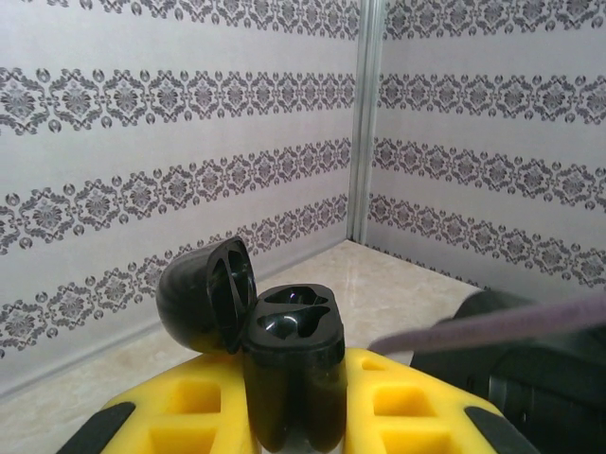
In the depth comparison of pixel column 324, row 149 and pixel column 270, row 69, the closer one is pixel column 270, row 69.
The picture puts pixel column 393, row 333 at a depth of 0.574 metres.
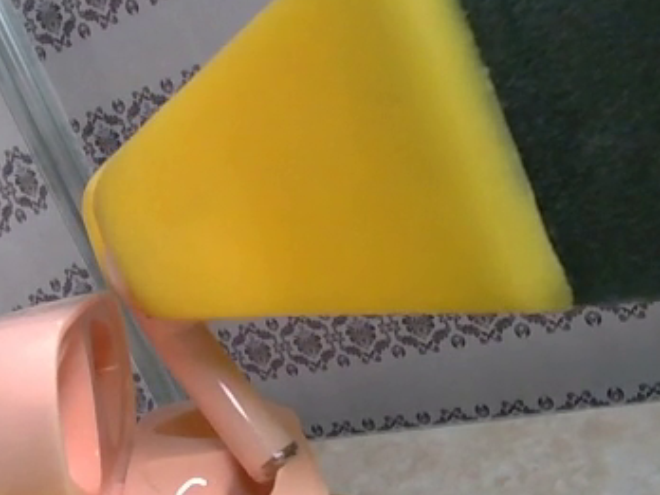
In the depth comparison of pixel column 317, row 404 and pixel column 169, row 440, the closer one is pixel column 169, row 440.
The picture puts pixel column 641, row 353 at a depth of 0.684 metres.
